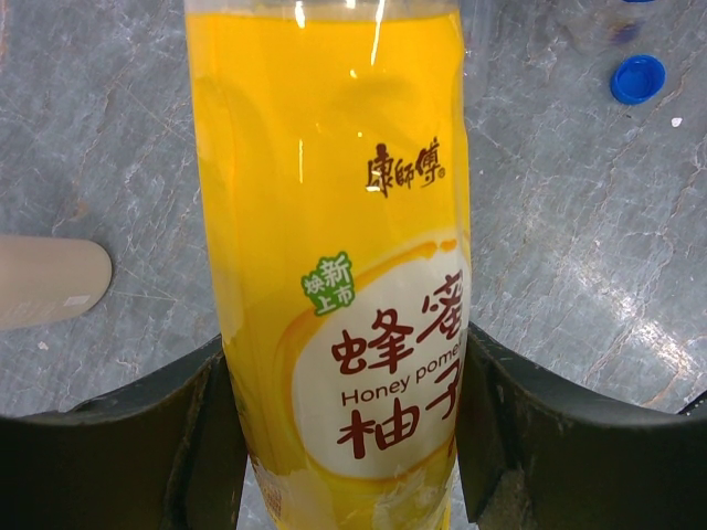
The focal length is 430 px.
The direct distance between the surface at (370, 147) and the surface at (639, 239) works out to 12.2 inches.
The direct distance between the surface at (438, 33) and the surface at (152, 137) works out to 14.0 inches.
The direct distance between the surface at (476, 124) and the surface at (309, 163) works out to 11.3 inches.
The distance from the camera to the surface at (309, 163) is 2.5 inches.
